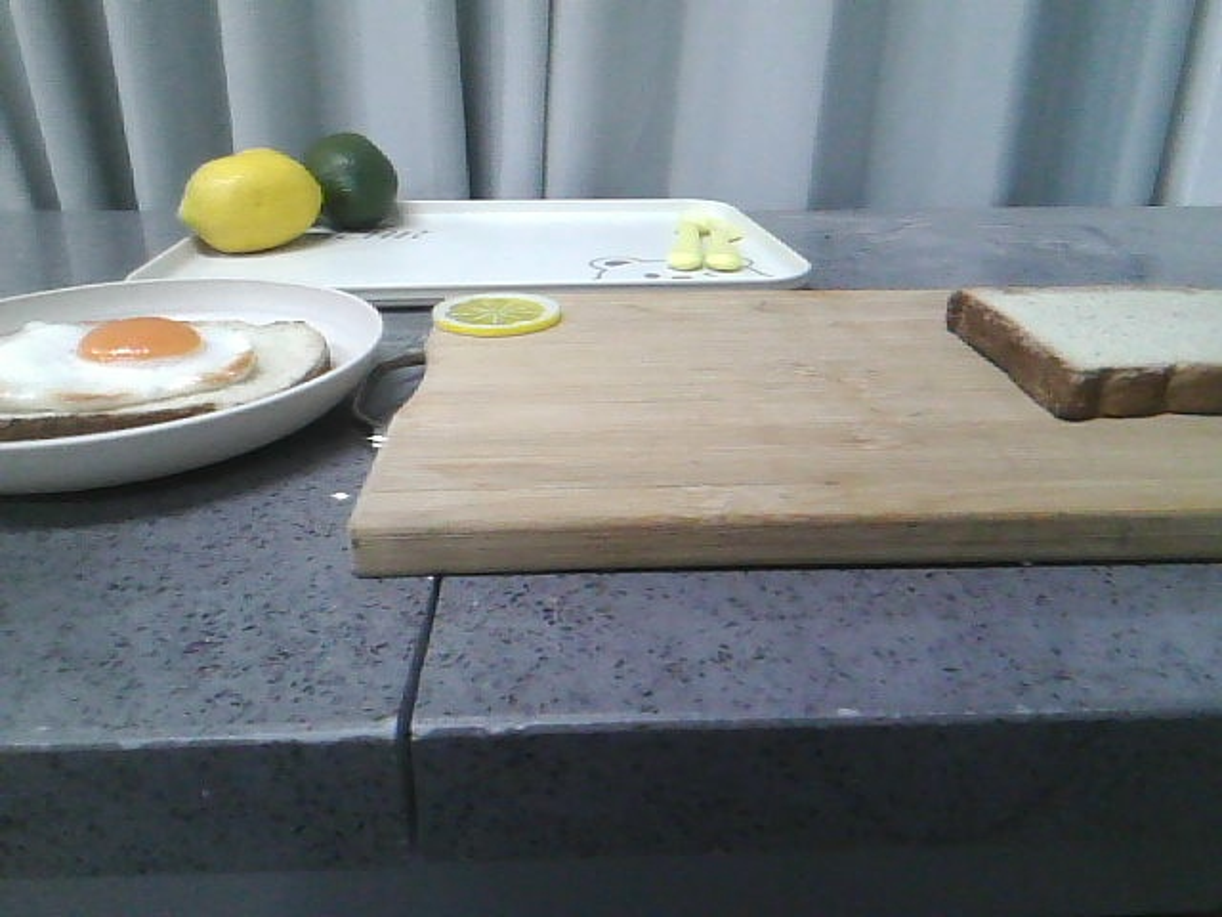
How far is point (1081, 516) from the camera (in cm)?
25.9
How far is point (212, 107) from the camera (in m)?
0.83
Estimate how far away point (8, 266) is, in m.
0.78
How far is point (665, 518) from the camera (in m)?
0.26
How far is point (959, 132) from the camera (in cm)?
81.0
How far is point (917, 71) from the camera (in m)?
0.82
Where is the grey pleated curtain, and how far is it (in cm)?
(107, 106), 85.2 cm
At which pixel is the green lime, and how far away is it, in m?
(358, 182), 0.650 m
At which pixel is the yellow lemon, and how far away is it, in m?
(239, 201), 0.583 m
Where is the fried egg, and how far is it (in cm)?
(100, 360), 33.9 cm
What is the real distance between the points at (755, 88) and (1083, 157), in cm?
30.8
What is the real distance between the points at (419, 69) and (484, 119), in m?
0.08
